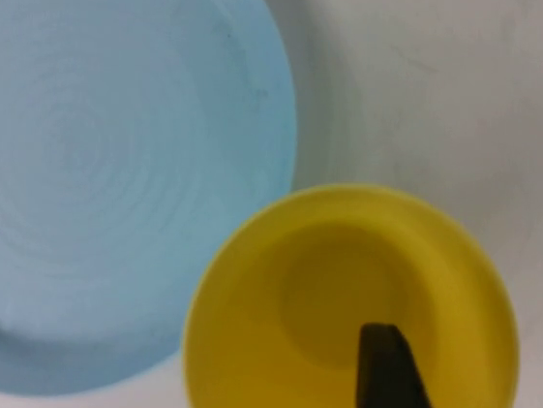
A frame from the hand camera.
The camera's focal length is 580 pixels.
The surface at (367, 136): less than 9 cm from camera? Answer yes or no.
No
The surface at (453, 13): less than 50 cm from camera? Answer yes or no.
Yes
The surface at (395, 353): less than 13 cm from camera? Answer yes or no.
Yes
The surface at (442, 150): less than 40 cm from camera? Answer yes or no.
Yes
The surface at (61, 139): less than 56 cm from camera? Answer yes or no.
Yes
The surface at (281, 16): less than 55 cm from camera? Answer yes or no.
Yes
